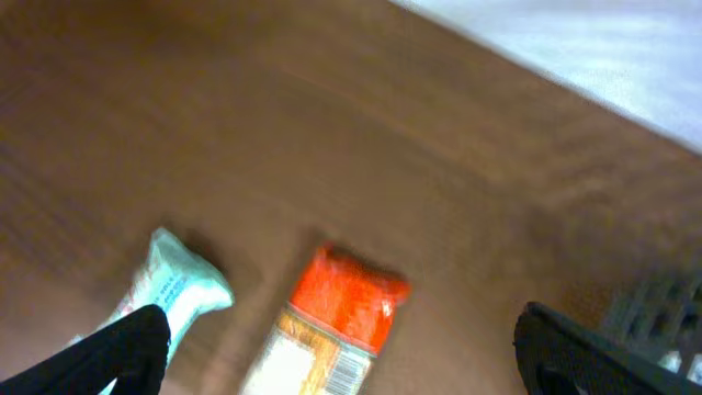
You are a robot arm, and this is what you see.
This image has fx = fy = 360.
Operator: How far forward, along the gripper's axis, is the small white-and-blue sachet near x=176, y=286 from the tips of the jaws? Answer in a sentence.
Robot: Moving straight along its axis, the tool tip reaches the level of the small white-and-blue sachet near x=176, y=286 after 14.7 centimeters.
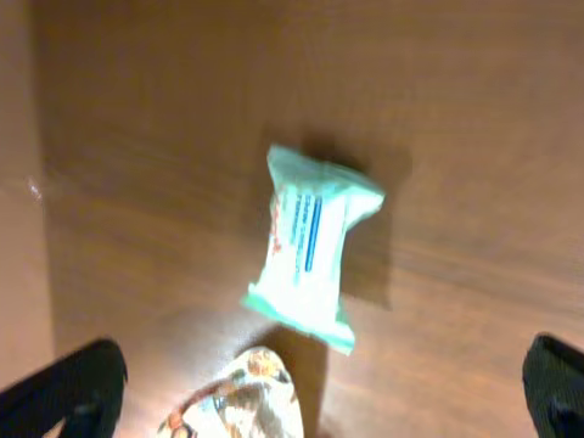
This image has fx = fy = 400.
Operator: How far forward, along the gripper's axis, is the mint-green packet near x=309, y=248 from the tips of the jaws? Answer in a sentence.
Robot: Moving straight along its axis, the tool tip reaches the level of the mint-green packet near x=309, y=248 after 14.5 centimeters.
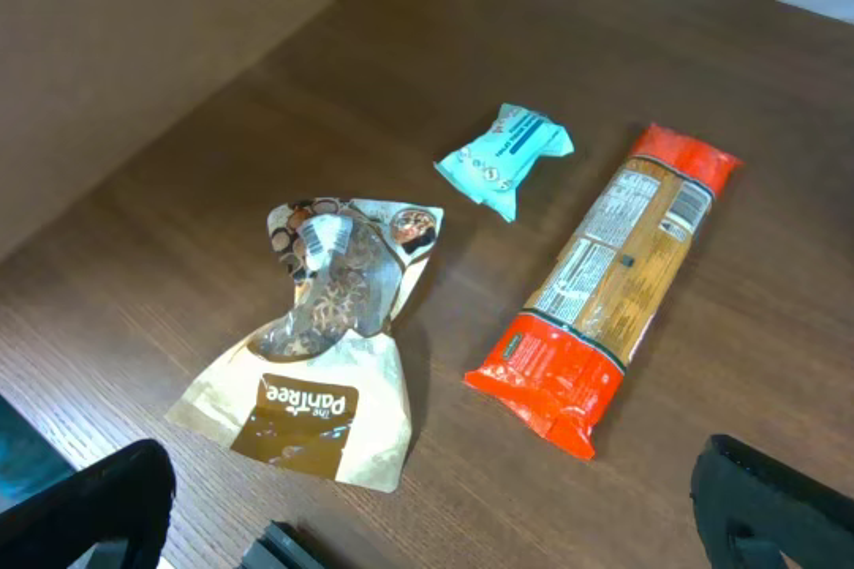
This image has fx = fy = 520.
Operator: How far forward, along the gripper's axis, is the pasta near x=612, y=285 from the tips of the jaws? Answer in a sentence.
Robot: Moving straight along its axis, the tool tip reaches the level of the pasta near x=612, y=285 after 27.1 centimeters.
